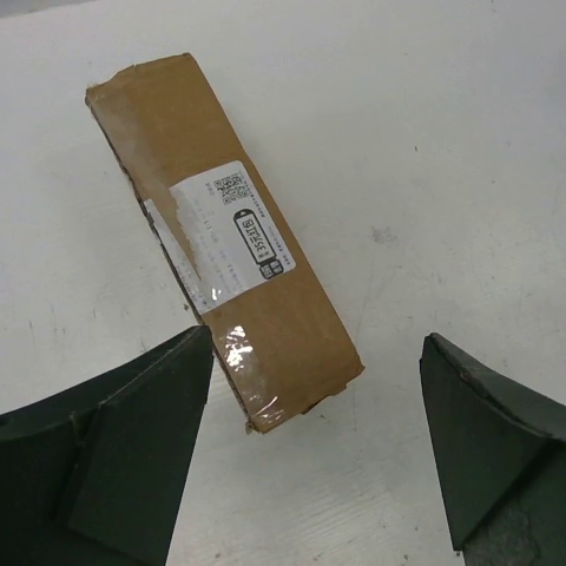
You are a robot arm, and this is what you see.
Prompt: Identify the smaller object in real life: the white printed label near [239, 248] or the box near [283, 347].
Response: white printed label

Prompt: Relative to the photo, should the white printed label be pushed down or up so it arrives at the box near [283, 347]?
Response: down

